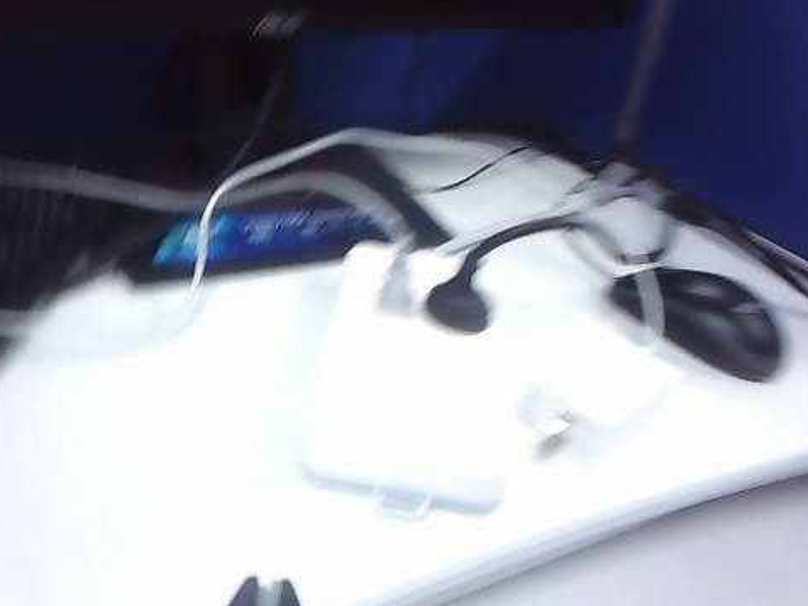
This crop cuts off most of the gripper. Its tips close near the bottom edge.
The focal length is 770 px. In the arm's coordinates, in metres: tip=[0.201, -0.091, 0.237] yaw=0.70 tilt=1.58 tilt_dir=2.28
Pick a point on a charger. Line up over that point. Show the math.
Charger: pixel (603, 390)
Spot straight below the gripper: below the image
Error right in the image ≈ 0.143 m
Error up in the image ≈ 0.240 m
Image right, in the arm's axes = (cos(yaw), sin(yaw)) = (cos(0.70), sin(0.70)) = (0.765, 0.644)
Image up, in the arm's axes = (-sin(yaw), cos(yaw)) = (-0.644, 0.765)
Move = error right × image right + error up × image up = 0.143 × (0.765, 0.644) + 0.240 × (-0.644, 0.765) = (-0.045, 0.276) m
Target = tip + move = (0.201, -0.091) + (-0.045, 0.276) = (0.156, 0.185) m
Length of the move = √((-0.045)² + 0.276²) = 0.280 m
Lined up already (within 0.02 m)? 0.280 ≥ 0.02, so no
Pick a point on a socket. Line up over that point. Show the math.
Socket: pixel (405, 400)
Spot straight below the gripper: below the image
Error right in the image ≈ 0.045 m
Error up in the image ≈ 0.217 m
Image right, in the arm's axes = (cos(yaw), sin(yaw)) = (cos(0.70), sin(0.70)) = (0.765, 0.644)
Image up, in the arm's axes = (-sin(yaw), cos(yaw)) = (-0.644, 0.765)
Move = error right × image right + error up × image up = 0.045 × (0.765, 0.644) + 0.217 × (-0.644, 0.765) = (-0.105, 0.195) m
Target = tip + move = (0.201, -0.091) + (-0.105, 0.195) = (0.096, 0.104) m
Length of the move = √((-0.105)² + 0.195²) = 0.221 m
Lined up already (within 0.02 m)? 0.221 ≥ 0.02, so no
